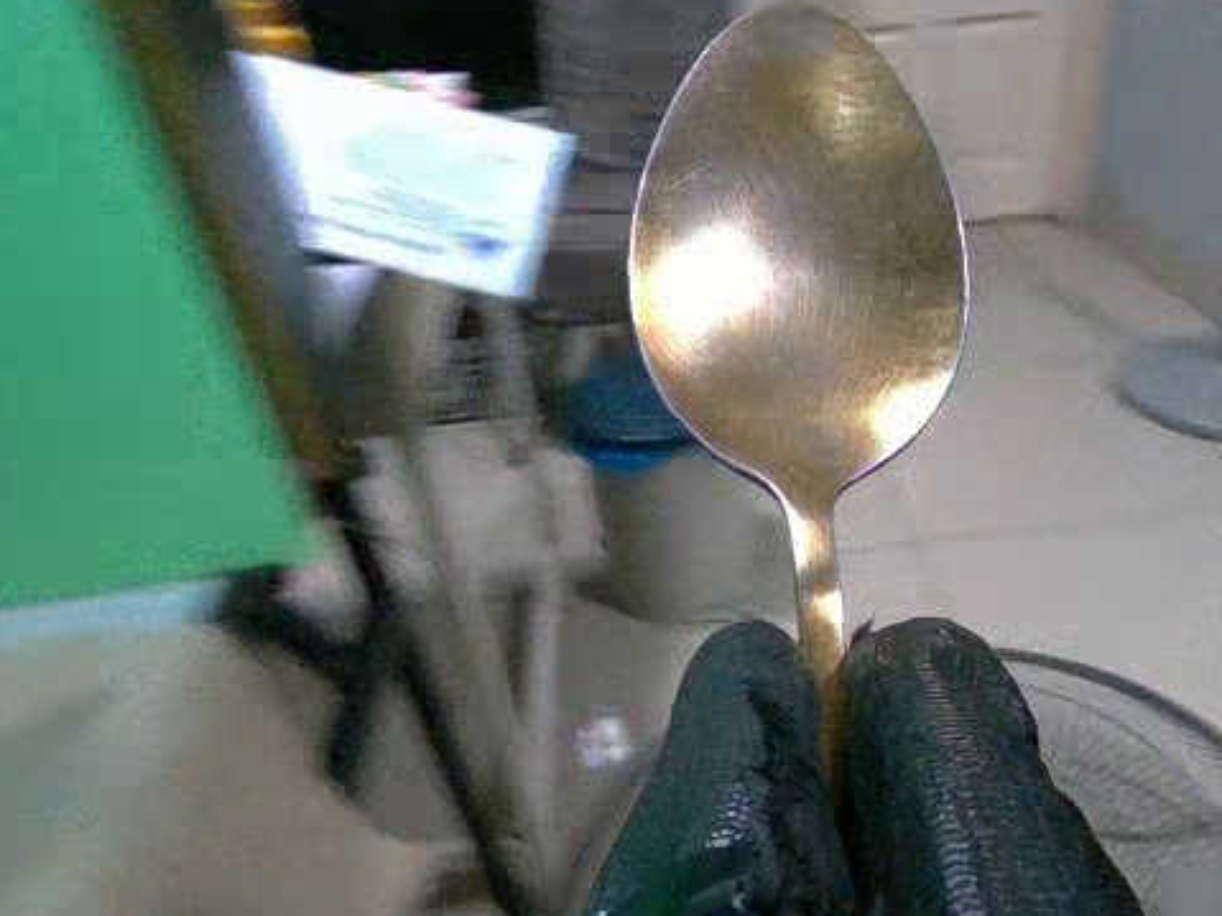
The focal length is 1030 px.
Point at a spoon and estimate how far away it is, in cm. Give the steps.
Pixel: (794, 248)
Endpoints: (707, 446), (964, 333)
Size in pixels = √((964 − 707)² + (446 − 333)²) = 281 px
Real size ≈ 3.4 cm
Depth = focal length × real size ÷ size in pixels = 1030 × 3.4 ÷ 281 = 12.5 cm
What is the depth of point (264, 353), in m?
0.32
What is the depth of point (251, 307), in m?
0.31
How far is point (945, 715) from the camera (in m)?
0.08
